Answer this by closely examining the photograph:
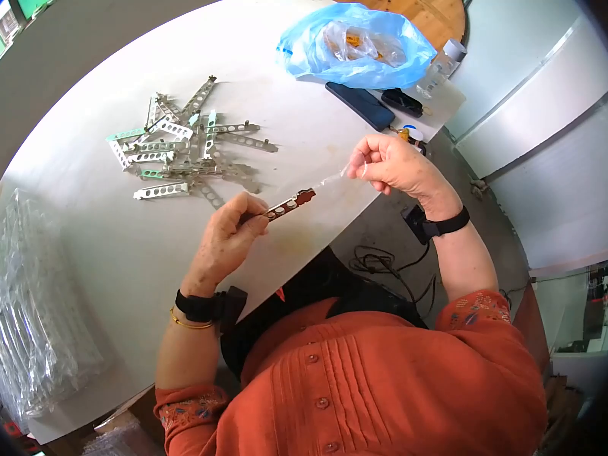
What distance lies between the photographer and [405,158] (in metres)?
0.274

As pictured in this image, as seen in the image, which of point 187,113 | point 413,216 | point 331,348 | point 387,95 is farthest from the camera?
point 387,95

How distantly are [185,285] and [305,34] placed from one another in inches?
22.28

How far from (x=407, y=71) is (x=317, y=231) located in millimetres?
403

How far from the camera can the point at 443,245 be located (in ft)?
1.003

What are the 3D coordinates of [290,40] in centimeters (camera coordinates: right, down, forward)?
(-2.3, -42.3, 40.3)

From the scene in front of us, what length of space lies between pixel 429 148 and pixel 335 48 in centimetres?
130.7

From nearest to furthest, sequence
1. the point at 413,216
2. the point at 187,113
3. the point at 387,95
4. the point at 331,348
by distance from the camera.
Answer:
1. the point at 331,348
2. the point at 413,216
3. the point at 187,113
4. the point at 387,95

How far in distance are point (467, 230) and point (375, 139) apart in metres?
0.189

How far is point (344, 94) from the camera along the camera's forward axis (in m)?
0.461

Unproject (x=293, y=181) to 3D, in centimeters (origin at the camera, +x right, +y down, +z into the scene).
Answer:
(-1.9, -8.0, 40.0)

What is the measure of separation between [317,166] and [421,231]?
8.42 inches

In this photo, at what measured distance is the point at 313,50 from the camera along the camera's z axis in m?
0.427

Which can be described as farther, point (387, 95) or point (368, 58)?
point (387, 95)

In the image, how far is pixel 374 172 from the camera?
304 mm

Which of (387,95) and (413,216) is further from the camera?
(387,95)

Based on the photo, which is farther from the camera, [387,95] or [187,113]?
[387,95]

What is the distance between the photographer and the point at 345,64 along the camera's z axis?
1.300 feet

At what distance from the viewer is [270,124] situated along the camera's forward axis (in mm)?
419

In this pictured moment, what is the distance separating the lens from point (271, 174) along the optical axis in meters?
0.396

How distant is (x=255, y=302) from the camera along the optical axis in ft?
1.144

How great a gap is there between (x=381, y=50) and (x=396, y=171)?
44.4 cm

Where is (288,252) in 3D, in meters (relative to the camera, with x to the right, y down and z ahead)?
(-0.024, 0.039, 0.368)
